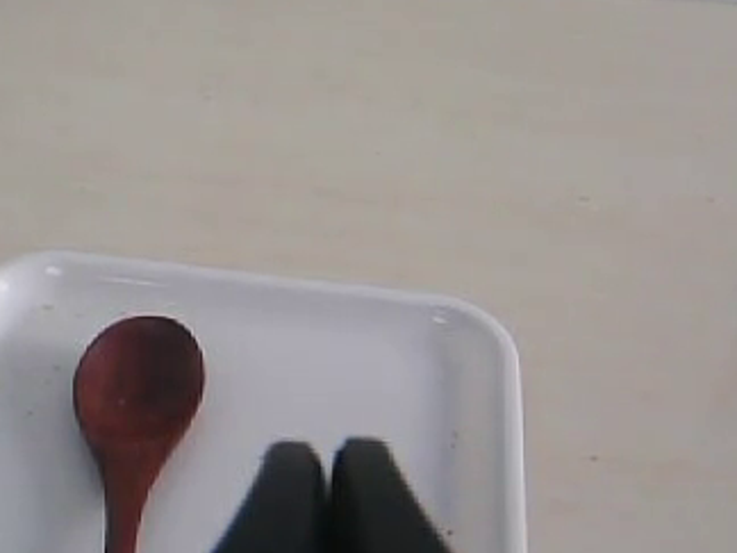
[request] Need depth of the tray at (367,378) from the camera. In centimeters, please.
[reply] approx. 38.8 cm
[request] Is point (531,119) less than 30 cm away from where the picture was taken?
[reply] no
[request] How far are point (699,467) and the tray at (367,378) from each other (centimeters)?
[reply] approx. 11.1 cm
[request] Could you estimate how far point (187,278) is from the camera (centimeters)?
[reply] approx. 41.6 cm
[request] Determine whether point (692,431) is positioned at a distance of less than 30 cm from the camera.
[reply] no
